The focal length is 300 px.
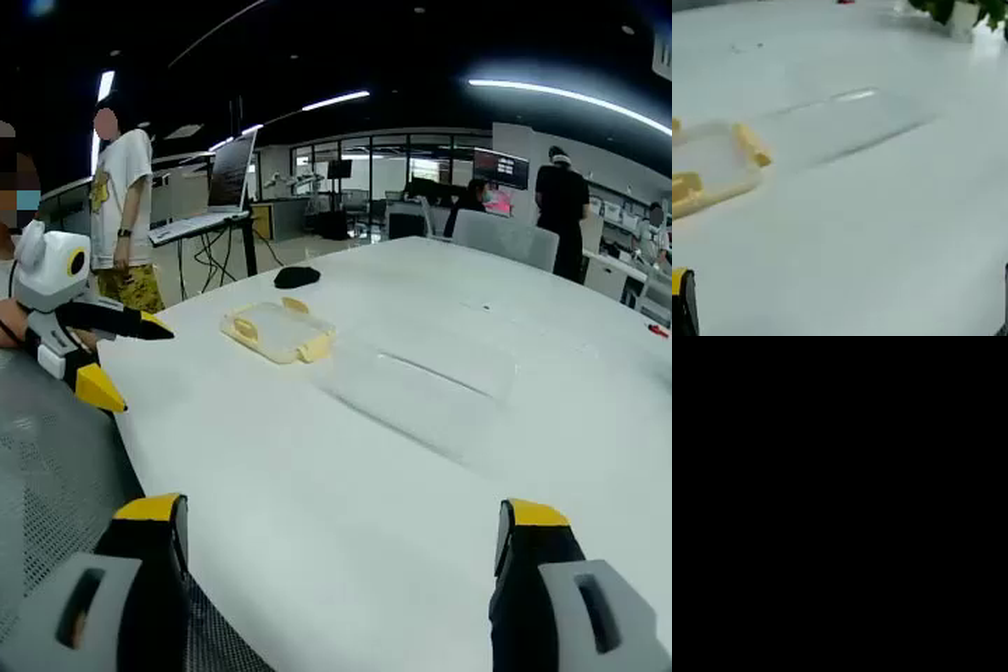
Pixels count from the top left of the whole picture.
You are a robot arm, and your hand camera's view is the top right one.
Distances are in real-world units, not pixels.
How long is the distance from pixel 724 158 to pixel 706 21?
0.66 meters

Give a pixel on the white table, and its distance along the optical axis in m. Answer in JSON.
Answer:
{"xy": [858, 258], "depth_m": 0.209}

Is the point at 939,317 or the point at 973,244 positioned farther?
the point at 973,244

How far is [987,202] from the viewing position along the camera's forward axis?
0.850 ft

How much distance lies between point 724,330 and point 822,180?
6.20 inches

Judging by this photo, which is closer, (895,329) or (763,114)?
(895,329)

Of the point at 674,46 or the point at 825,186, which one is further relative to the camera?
the point at 674,46

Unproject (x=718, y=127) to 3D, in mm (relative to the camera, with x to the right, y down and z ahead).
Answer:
(-139, -43, 317)

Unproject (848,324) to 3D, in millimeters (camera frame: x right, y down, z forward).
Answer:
(4, 100, 169)

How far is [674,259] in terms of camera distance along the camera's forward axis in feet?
0.61

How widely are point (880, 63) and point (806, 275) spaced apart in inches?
16.85

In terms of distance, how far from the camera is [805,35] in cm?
62.9

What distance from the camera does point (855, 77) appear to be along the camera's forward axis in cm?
45.4

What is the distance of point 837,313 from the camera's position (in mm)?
175

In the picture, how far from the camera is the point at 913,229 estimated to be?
0.762 ft

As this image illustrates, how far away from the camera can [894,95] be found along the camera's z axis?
16.40 inches

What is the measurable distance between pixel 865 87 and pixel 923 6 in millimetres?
552

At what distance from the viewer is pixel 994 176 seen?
0.29 metres
